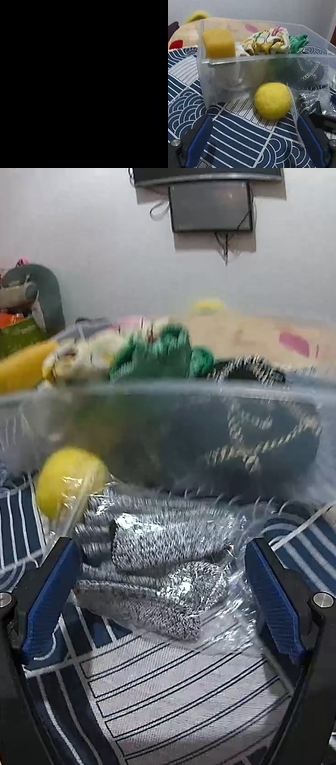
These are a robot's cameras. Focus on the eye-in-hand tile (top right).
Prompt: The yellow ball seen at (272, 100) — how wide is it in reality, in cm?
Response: Approx. 4.7 cm

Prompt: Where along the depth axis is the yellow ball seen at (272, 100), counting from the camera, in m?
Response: Approx. 0.155 m

